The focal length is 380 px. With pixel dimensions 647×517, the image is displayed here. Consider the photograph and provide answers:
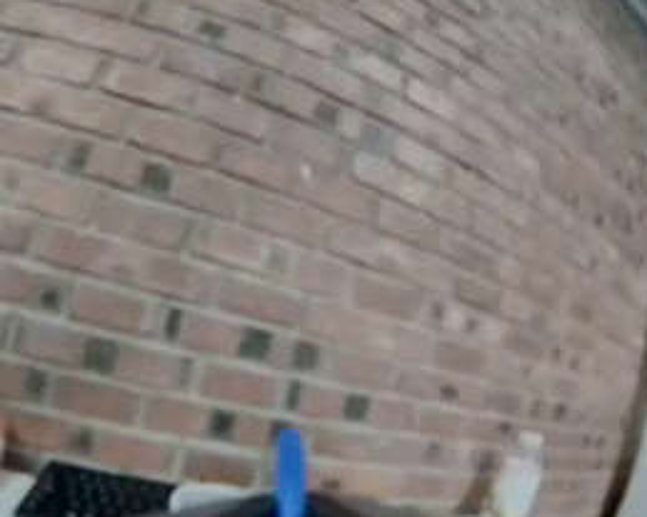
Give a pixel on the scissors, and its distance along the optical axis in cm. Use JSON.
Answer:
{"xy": [291, 498], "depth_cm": 9.4}

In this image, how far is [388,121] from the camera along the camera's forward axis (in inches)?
23.33

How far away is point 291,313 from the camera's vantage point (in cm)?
50.1

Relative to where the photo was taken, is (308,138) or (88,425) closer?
(88,425)

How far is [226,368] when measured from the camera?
18.03 inches

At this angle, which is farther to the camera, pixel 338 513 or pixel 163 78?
pixel 163 78

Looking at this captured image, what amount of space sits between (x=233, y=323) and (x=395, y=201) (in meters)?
0.308

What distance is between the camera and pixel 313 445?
49.7 centimetres

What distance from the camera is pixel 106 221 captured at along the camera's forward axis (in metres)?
0.416

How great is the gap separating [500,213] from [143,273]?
2.001 feet

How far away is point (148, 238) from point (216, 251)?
0.282 feet

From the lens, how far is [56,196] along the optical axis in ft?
1.289

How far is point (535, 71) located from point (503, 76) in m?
0.132

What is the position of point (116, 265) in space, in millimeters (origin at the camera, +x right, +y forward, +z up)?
(-249, 415, -4)

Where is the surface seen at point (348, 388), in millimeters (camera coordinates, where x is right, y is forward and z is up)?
(39, 527, -188)

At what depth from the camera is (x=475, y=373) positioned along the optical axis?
0.630 m

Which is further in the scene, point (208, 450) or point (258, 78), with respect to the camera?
point (258, 78)

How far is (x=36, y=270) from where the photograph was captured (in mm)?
376
